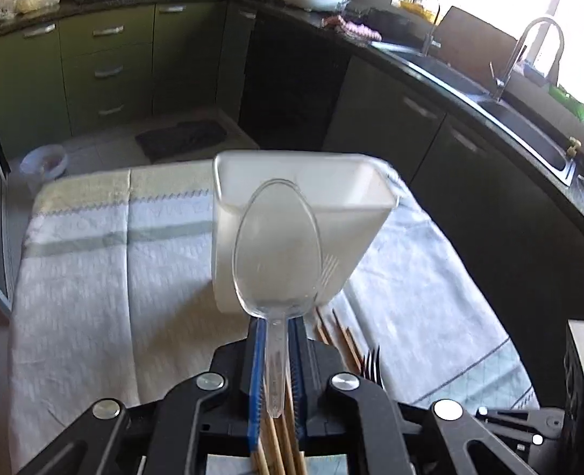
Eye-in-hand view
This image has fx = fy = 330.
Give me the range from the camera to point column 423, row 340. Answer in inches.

14.4 inches

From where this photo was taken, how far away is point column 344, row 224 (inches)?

10.2 inches

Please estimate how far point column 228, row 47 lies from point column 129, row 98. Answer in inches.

23.6 inches

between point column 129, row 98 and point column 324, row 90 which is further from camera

point column 129, row 98

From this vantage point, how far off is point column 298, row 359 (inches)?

3.6 inches

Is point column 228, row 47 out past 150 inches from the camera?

no

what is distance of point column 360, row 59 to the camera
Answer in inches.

38.9 inches

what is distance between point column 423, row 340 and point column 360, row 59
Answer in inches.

37.7 inches

